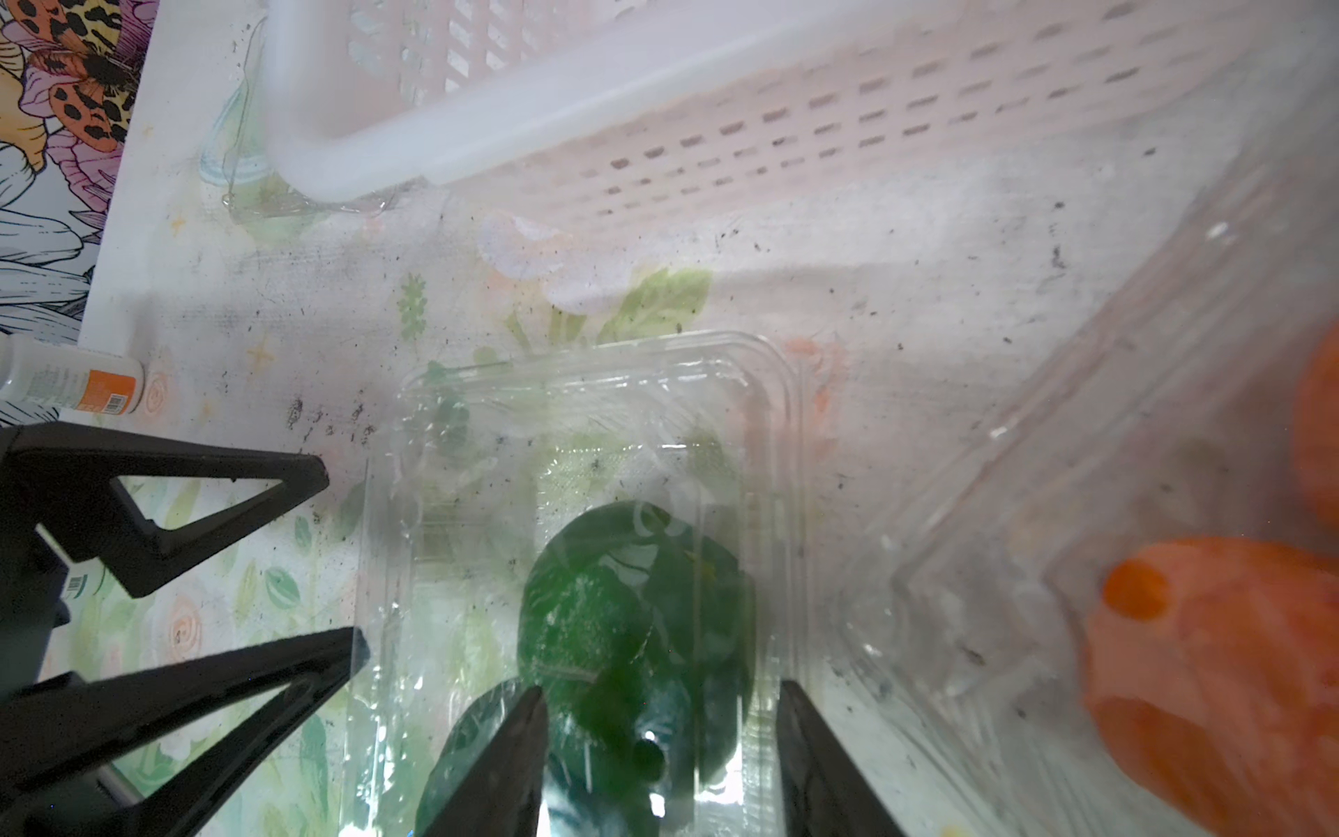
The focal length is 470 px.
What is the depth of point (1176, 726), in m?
0.089
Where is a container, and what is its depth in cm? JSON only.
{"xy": [607, 117], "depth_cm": 9.1}
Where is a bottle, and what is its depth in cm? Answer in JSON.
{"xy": [109, 390], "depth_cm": 34.3}
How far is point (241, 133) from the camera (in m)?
0.346
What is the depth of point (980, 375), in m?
0.141
